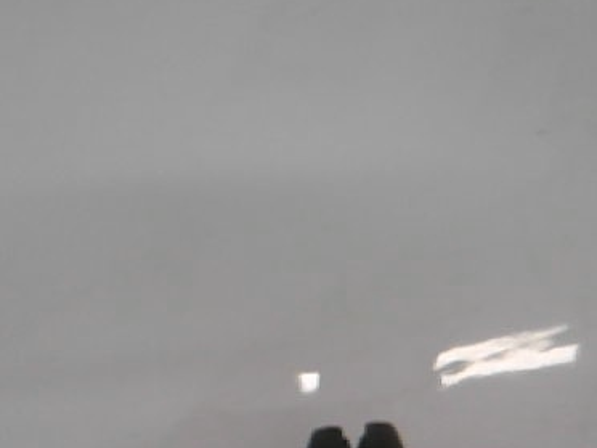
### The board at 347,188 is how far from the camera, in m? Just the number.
0.165

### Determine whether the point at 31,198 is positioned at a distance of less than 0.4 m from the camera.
Yes

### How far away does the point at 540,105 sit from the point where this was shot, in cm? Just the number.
15.9

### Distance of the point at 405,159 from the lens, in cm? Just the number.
16.3

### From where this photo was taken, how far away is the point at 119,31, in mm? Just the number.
173

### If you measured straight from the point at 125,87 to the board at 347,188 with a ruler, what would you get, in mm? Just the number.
52

